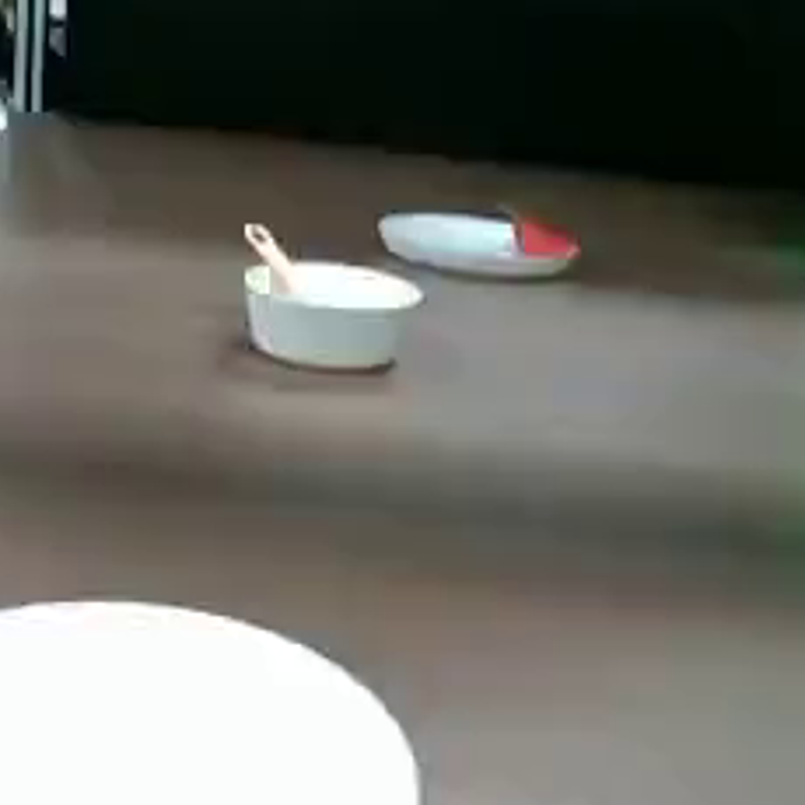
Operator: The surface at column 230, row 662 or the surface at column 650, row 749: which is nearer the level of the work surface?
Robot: the surface at column 650, row 749
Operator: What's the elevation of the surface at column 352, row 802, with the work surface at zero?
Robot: approximately 7.0 inches
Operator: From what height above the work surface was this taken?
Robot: approximately 9.8 inches
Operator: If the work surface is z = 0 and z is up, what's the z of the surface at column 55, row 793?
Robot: approximately 7.0 inches
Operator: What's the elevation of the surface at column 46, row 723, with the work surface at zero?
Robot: approximately 7.0 inches
